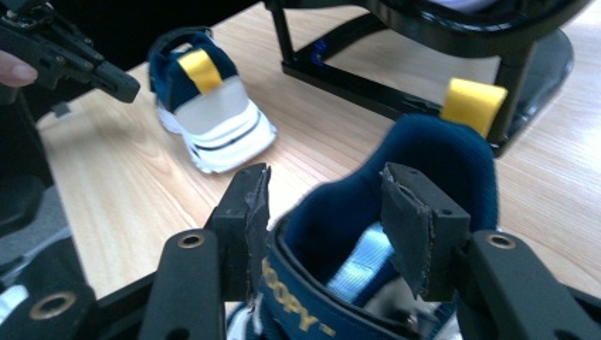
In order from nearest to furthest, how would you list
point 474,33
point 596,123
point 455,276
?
point 455,276 < point 474,33 < point 596,123

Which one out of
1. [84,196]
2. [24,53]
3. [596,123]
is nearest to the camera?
[596,123]

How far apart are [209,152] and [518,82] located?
0.24m

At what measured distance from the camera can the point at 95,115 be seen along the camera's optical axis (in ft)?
1.40

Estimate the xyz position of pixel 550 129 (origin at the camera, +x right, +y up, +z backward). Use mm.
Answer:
(199, 32, -243)

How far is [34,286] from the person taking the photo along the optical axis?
13.20 inches

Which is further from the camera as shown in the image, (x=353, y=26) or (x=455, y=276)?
(x=353, y=26)

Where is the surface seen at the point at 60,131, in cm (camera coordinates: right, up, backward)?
(-32.7, 5.3, -41.7)

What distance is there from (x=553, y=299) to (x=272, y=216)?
8.03 inches

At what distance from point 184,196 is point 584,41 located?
0.42 metres

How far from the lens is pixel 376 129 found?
0.934ft

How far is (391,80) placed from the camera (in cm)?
33.3

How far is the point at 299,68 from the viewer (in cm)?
36.6

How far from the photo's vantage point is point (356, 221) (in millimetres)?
155

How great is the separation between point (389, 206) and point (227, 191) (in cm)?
4.9

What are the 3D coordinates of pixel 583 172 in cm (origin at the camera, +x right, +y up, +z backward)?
(19.6, -0.2, -21.2)

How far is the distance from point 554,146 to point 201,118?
0.908ft

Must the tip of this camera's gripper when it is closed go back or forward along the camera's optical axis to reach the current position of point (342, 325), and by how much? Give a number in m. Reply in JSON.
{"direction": "back", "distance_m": 0.023}

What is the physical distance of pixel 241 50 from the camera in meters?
0.47

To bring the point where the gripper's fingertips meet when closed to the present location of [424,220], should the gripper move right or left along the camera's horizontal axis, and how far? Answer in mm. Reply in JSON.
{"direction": "right", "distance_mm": 21}

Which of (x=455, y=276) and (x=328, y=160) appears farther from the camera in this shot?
(x=328, y=160)

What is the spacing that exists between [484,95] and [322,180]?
0.15 metres

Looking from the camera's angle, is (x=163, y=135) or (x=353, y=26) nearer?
(x=163, y=135)

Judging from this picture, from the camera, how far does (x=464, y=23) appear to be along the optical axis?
0.18 meters

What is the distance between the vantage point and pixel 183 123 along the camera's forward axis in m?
0.26

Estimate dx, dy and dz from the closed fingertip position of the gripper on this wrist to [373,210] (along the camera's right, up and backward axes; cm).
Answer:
(2.9, -1.4, -4.5)

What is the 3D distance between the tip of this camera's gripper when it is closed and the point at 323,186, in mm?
25
